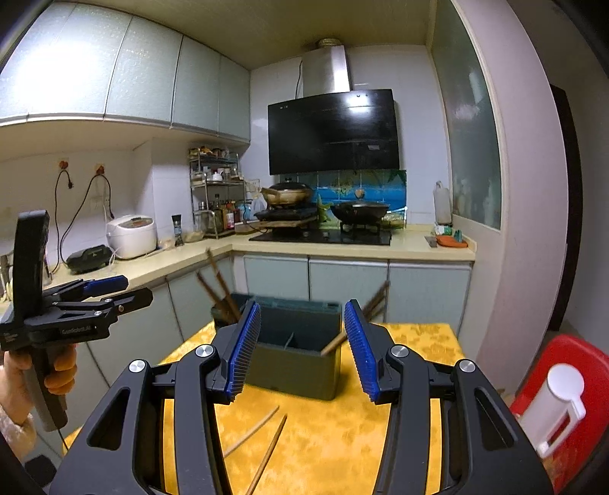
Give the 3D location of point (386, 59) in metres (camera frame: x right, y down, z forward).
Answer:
(0.572, -1.307, 1.129)

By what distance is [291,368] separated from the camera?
0.335 meters

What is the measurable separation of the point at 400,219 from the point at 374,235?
0.333 m

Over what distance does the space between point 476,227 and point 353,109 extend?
37.67 inches

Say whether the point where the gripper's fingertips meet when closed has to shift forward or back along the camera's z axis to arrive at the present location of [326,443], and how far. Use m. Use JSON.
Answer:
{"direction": "forward", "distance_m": 0.122}

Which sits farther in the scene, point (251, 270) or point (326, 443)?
point (251, 270)

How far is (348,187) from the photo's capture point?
57.32 inches

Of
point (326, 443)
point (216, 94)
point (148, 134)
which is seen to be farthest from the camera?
point (216, 94)

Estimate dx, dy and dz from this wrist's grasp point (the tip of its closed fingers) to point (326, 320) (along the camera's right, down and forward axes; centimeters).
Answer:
(3.5, 6.9, 21.4)

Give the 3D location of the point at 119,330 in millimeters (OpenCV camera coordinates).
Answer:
(-647, 284, 604)

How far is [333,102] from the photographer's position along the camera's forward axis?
4.045 feet

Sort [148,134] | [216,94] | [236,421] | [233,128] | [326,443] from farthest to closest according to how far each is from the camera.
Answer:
[233,128] → [216,94] → [148,134] → [236,421] → [326,443]

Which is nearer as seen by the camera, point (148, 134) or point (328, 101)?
point (148, 134)

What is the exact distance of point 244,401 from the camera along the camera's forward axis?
0.340m

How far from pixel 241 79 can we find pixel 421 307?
193.2cm

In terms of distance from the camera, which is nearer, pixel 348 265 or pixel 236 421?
pixel 236 421

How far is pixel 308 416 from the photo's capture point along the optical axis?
307 mm

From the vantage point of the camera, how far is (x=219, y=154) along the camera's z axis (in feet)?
4.702

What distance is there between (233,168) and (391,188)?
109.8 centimetres

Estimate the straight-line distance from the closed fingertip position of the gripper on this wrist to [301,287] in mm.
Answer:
996

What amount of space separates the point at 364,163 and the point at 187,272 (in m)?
1.107

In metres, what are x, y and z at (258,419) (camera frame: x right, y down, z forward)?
(-0.071, 0.272, 0.301)

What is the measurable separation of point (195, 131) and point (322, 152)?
77.7 cm

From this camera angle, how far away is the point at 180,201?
1294 millimetres

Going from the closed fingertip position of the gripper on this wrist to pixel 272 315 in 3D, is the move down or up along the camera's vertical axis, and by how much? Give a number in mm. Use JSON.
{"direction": "down", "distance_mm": 70}

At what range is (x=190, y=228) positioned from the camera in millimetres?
1375

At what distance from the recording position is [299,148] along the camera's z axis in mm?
1387
